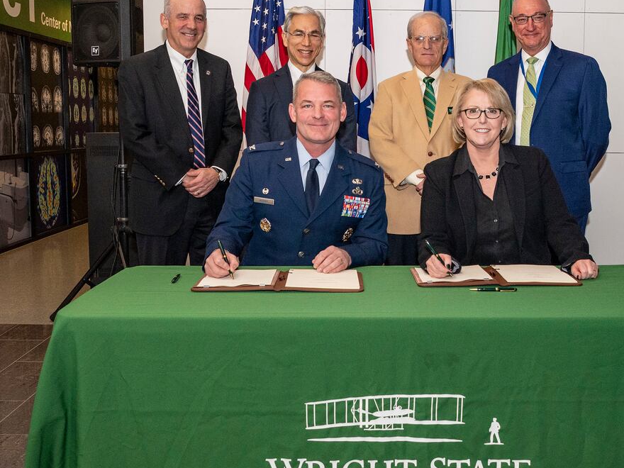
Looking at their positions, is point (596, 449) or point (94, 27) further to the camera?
point (94, 27)

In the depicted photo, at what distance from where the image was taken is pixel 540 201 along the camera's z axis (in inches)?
96.5

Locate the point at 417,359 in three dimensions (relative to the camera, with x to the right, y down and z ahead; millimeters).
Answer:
(246, 292, 1741)

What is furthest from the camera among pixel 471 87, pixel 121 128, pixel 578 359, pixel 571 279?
pixel 121 128

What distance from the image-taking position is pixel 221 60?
3.53m

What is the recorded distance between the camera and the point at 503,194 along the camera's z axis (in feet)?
7.96

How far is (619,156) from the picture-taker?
4.08 metres

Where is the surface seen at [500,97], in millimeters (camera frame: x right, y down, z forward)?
(614, -443, 2386)

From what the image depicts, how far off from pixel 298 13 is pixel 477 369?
1991 mm

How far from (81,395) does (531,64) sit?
248 centimetres

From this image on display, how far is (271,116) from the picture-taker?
3.31 meters

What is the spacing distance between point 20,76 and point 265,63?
5.05 meters

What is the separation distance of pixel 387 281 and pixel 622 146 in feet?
8.43

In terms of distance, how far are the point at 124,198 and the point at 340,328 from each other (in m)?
3.04

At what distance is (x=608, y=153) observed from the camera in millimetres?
4089

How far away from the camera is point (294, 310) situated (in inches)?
71.0

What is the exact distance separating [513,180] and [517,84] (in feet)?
3.65

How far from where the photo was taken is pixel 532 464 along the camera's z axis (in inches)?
69.4

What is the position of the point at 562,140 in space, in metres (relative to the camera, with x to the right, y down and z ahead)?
(1.14, -0.42, 3.32)

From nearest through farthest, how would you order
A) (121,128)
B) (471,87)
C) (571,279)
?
(571,279), (471,87), (121,128)

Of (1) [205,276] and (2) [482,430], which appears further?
(1) [205,276]

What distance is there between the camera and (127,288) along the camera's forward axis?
6.77 ft

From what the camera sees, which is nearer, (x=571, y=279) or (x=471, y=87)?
(x=571, y=279)
